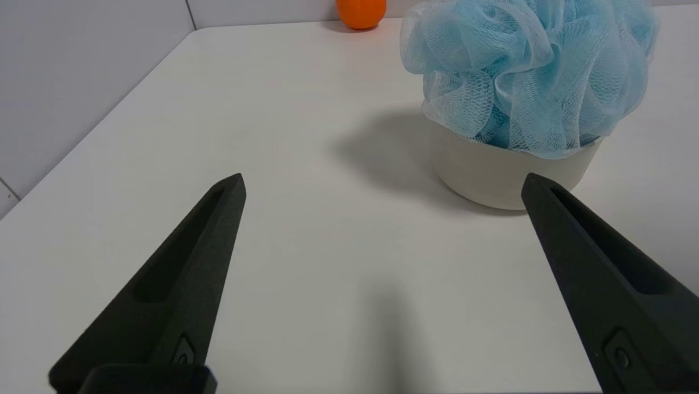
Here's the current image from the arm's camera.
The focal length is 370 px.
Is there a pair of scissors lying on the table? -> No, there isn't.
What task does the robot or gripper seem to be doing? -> It seems to be picking up or placing objects on a table, though nothing is held between its fingers right now.
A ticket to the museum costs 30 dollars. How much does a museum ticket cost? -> 30 dollars
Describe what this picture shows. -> Two dark gripper fingers reach over a white table that holds a pale round container with a blue mesh bath puff in it and, farther back, a partly visible orange object.
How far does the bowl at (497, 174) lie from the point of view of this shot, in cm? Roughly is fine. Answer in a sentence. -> From where the picture was taken, the bowl at (497, 174) is about 22 centimeters away.
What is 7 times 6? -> 42
